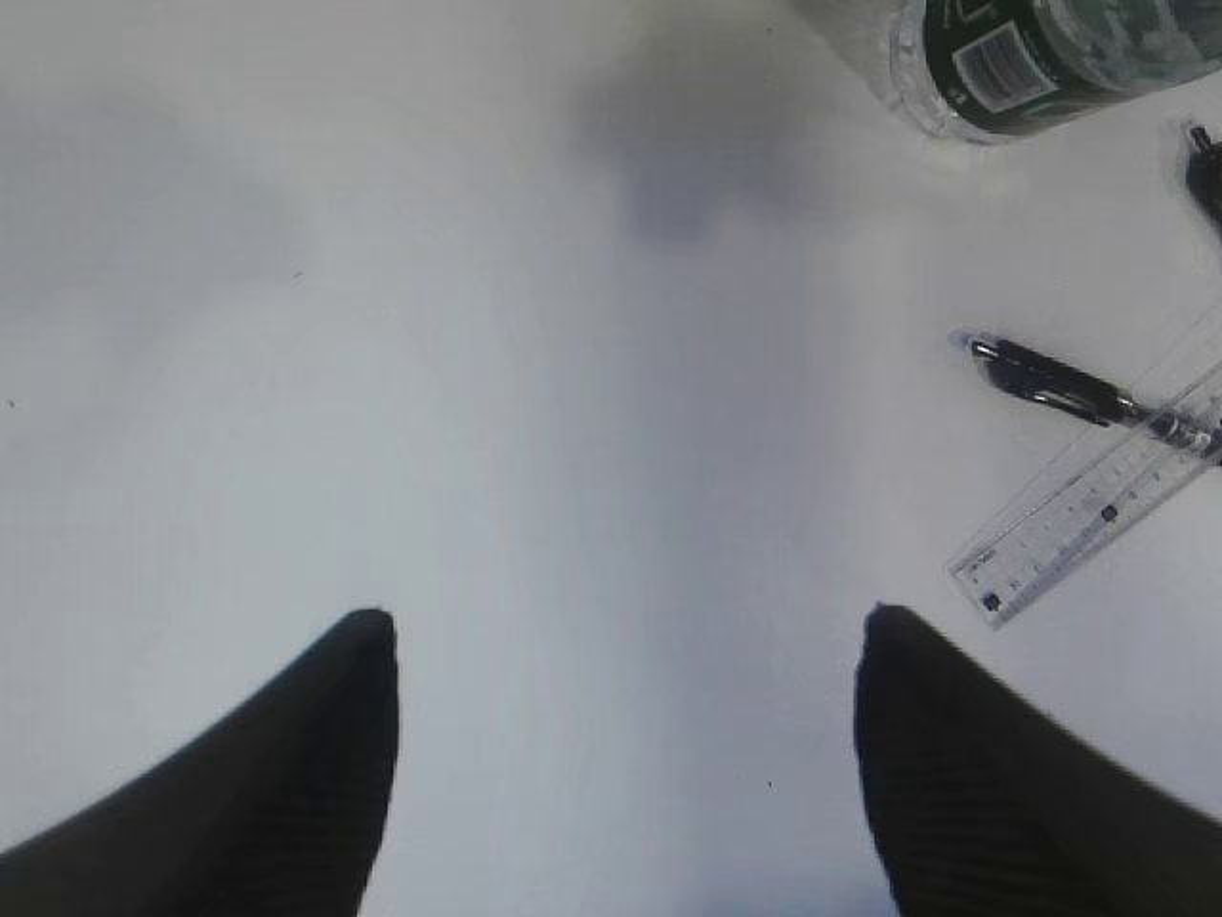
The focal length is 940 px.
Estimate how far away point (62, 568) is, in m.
0.287
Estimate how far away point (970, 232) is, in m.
0.314
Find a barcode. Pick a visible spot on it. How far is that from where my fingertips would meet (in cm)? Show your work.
Where the fingertips would meet: pixel (629, 675), depth: about 12.0 cm
Barcode: pixel (999, 71), depth: about 25.0 cm
Forward = object depth - fingertip depth = 25.0 - 12.0 = 13.0 cm
Right of the fingertips: about 10.0 cm
Down from the fingertips: about -12.6 cm
Total distance = sqrt(forward^2 + right^2 + down^2) = sqrt(13.0^2 + 10.0^2 + (-12.6)^2) = 20.7 cm
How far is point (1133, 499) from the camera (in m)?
0.331
